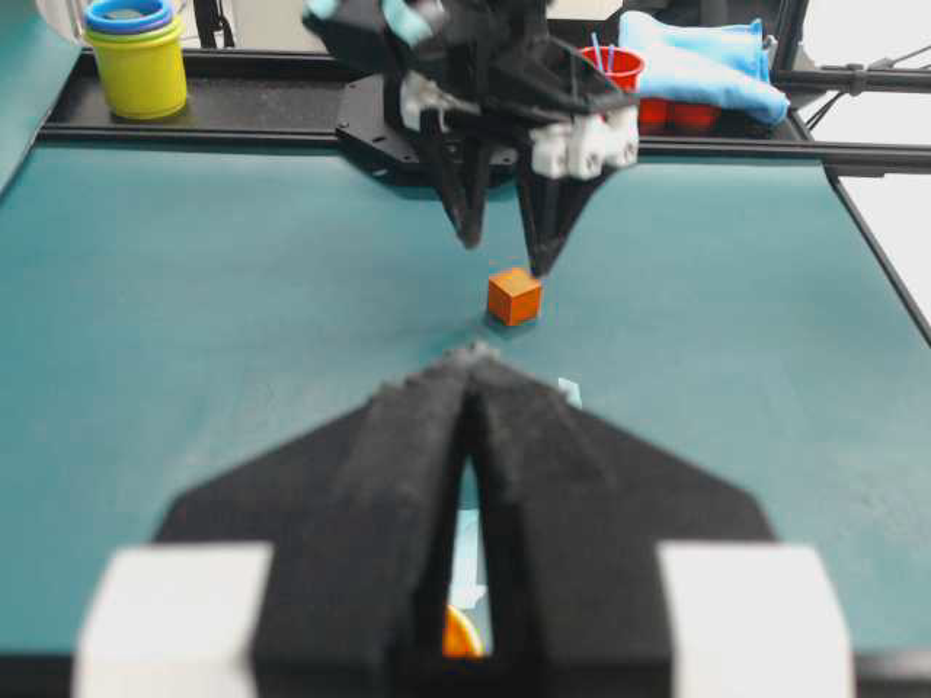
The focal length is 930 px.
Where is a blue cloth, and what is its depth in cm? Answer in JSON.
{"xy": [697, 66], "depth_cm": 75.9}
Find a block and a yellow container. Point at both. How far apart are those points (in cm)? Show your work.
Block: pixel (514, 297), depth ≈ 53.7 cm
Yellow container: pixel (136, 58), depth ≈ 71.6 cm
Offset across the image ≈ 34.1 cm
Depth offset = 71.6 − 53.7 = 17.9 cm
Straight-line distance = √(offset across the image² + depth offset²) = √(34.1² + 17.9²) = 38.5 cm
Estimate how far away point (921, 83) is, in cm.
89.2
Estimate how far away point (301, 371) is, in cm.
52.2
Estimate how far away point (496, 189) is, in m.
0.671
